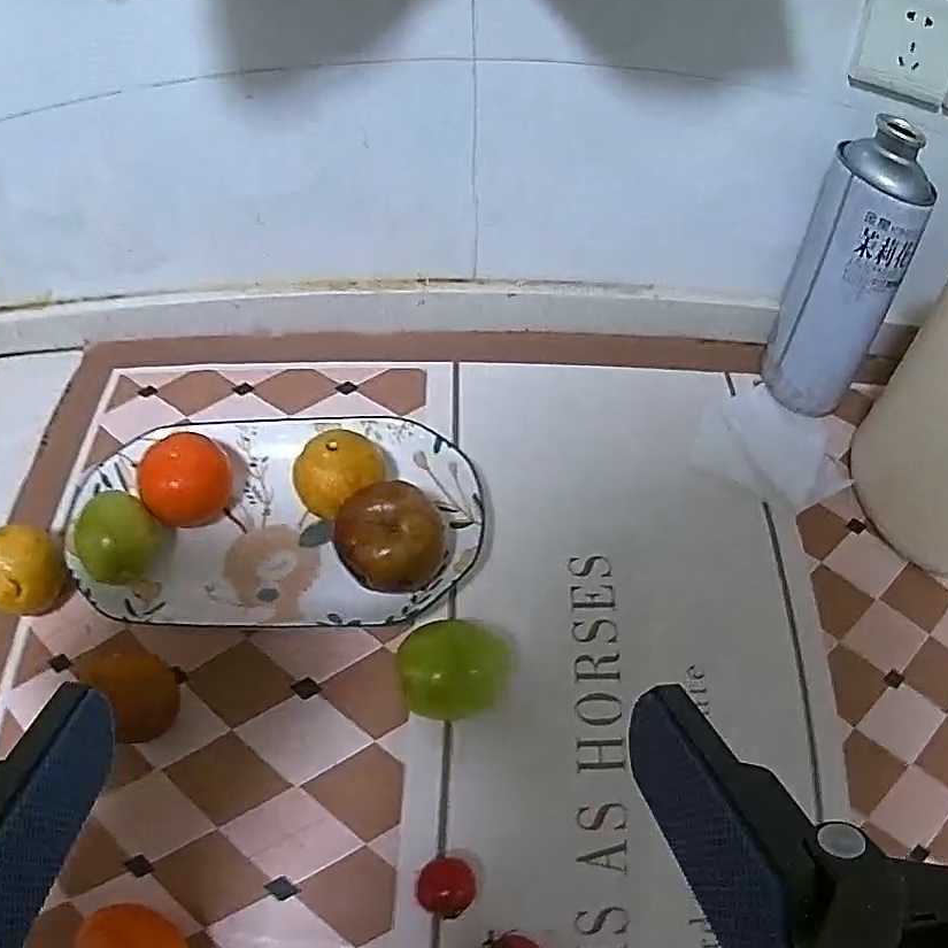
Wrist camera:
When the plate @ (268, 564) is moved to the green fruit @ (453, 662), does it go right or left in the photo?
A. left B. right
B
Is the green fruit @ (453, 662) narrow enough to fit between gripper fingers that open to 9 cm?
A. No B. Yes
B
